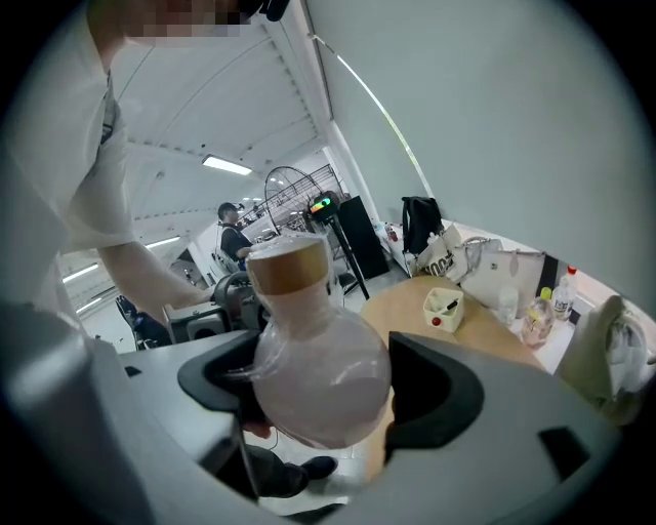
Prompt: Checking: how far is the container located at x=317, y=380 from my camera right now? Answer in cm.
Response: 5.5 centimetres or so.

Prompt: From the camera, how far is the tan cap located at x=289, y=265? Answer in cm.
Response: Somewhere near 5.9 centimetres.

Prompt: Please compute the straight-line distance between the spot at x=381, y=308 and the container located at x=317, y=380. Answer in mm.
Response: Around 798 millimetres, point to point.

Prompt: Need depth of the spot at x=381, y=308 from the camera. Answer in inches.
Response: Close to 30.2 inches.

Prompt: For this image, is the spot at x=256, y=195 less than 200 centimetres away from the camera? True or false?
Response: false

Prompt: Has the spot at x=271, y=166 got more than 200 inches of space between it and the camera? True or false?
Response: false

